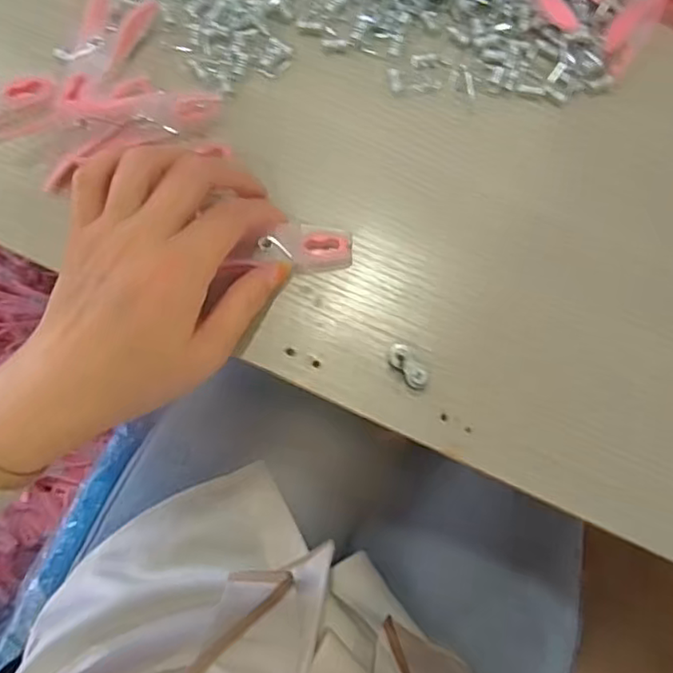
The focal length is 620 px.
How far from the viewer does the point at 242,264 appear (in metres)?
0.306

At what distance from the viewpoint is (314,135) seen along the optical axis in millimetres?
343

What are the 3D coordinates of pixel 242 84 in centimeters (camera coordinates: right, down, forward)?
(-5.2, -14.4, 34.3)

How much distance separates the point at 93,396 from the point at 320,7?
0.247m

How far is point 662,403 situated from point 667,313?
50 millimetres

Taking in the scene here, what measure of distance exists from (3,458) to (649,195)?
0.346m

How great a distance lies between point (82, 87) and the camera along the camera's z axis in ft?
1.102

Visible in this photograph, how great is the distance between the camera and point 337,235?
1.049 ft

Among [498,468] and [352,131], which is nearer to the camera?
[498,468]

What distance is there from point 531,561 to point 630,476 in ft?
0.567

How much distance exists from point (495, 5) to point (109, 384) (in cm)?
29.0

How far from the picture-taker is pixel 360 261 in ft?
1.079

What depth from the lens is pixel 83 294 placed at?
0.279m

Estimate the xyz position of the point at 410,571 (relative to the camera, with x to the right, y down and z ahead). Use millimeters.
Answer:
(56, 168, 472)

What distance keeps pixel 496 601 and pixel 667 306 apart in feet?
0.806

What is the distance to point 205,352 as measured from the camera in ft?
0.948

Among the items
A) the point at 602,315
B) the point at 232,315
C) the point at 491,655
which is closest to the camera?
the point at 232,315

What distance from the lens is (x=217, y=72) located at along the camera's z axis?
34.1 centimetres

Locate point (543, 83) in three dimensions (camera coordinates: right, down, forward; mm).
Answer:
(120, -147, 337)

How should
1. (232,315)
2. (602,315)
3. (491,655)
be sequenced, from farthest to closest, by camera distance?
(491,655) > (602,315) > (232,315)

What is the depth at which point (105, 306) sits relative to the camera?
10.67 inches

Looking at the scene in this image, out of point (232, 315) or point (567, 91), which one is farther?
point (567, 91)

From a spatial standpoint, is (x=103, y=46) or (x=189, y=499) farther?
(x=189, y=499)
